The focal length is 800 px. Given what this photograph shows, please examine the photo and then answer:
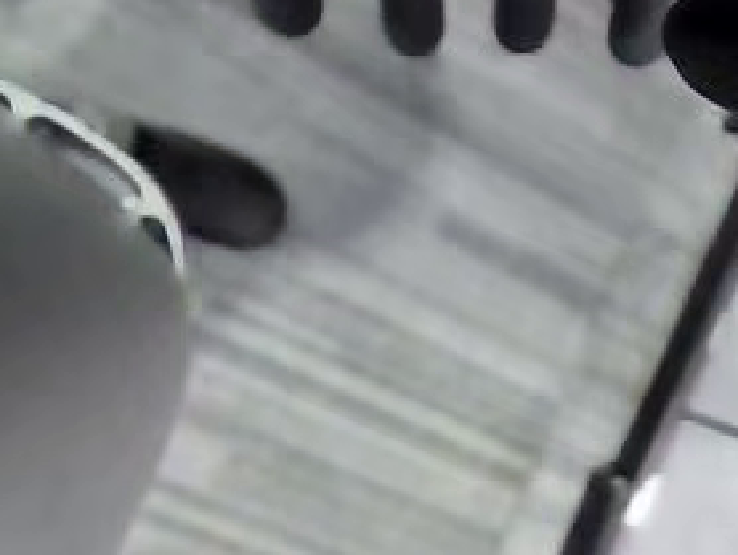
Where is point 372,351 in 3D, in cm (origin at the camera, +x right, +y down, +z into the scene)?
(0.5, 5.8, 64.4)

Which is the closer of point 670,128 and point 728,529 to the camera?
point 728,529

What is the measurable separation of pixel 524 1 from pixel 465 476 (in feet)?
1.731

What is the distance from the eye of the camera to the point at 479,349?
2.174ft

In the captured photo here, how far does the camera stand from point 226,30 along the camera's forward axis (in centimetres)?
61.2

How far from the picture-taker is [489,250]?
2.169 ft

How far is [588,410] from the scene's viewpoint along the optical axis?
2.251 feet

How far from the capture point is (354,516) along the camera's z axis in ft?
2.120

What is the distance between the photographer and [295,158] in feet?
2.053

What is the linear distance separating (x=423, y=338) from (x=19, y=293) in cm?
50.6

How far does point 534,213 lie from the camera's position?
0.669 m

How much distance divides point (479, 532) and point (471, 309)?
18.1 cm

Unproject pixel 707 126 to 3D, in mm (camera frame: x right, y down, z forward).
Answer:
(316, -141, 704)

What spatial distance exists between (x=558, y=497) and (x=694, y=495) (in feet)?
0.386

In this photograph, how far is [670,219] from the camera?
698 millimetres

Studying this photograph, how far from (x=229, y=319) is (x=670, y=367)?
37.9 cm

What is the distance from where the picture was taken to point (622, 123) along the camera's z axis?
26.94 inches

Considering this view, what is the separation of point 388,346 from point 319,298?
0.221 feet

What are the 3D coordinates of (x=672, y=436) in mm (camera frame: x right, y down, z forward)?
(256, 134, 657)
